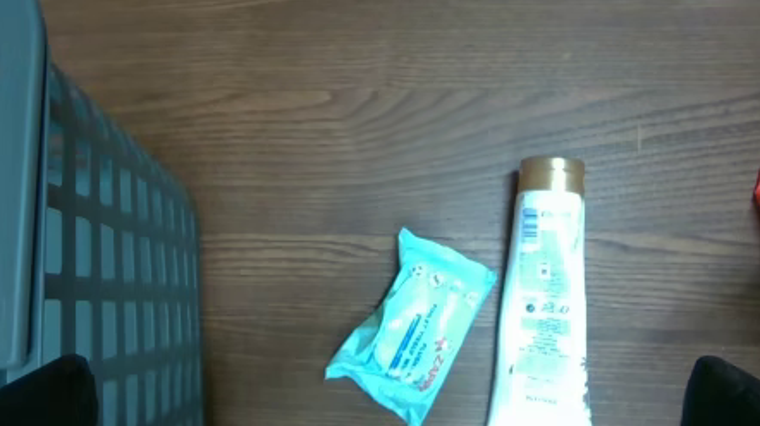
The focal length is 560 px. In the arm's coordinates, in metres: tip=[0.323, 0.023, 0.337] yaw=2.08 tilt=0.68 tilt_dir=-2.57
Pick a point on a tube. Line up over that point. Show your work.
Tube: at (540, 414)
Spot straight below the gripper: (398, 335)
Error right in the image ≈ 0.098 m
Error up in the image ≈ -0.051 m
Image right, in the arm's axes = (cos(yaw), sin(yaw)) = (cos(2.08), sin(2.08)) = (-0.487, 0.873)
Image up, in the arm's axes = (-sin(yaw), cos(yaw)) = (-0.873, -0.487)
Move = error right · image right + error up · image up = 0.098 · (-0.487, 0.873) + (-0.051) · (-0.873, -0.487) = (-0.003, 0.110) m
Goal = tip + move = (0.323, 0.023) + (-0.003, 0.110) = (0.320, 0.133) m
Length of the move = √((-0.003)² + 0.110²) = 0.110 m
Lined up before moving (within 0.02 m)? 0.110 ≥ 0.02, so no
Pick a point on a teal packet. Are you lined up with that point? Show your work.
Teal packet: at (396, 354)
Spot straight below the gripper: (398, 335)
Error right in the image ≈ -0.001 m
Error up in the image ≈ -0.013 m
Image right, in the arm's axes = (cos(yaw), sin(yaw)) = (cos(2.08), sin(2.08)) = (-0.487, 0.873)
Image up, in the arm's axes = (-sin(yaw), cos(yaw)) = (-0.873, -0.487)
Move = error right · image right + error up · image up = -0.001 · (-0.487, 0.873) + (-0.013) · (-0.873, -0.487) = (0.012, 0.005) m
Goal = tip + move = (0.323, 0.023) + (0.012, 0.005) = (0.335, 0.028) m
Length of the move = √(0.012² + 0.005²) = 0.013 m
Lined up (within 0.02 m)? 0.013 < 0.02, so yes
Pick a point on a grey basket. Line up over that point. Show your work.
Grey basket: at (12, 232)
Spot straight below the gripper: (398, 335)
Error right in the image ≈ -0.117 m
Error up in the image ≈ 0.035 m
Image right, in the arm's axes = (cos(yaw), sin(yaw)) = (cos(2.08), sin(2.08)) = (-0.487, 0.873)
Image up, in the arm's axes = (-sin(yaw), cos(yaw)) = (-0.873, -0.487)
Move = error right · image right + error up · image up = -0.117 · (-0.487, 0.873) + 0.035 · (-0.873, -0.487) = (0.026, -0.119) m
Goal = tip + move = (0.323, 0.023) + (0.026, -0.119) = (0.349, -0.096) m
Length of the move = √(0.026² + (-0.119)²) = 0.122 m
Lined up before moving (within 0.02 m)? 0.122 ≥ 0.02, so no
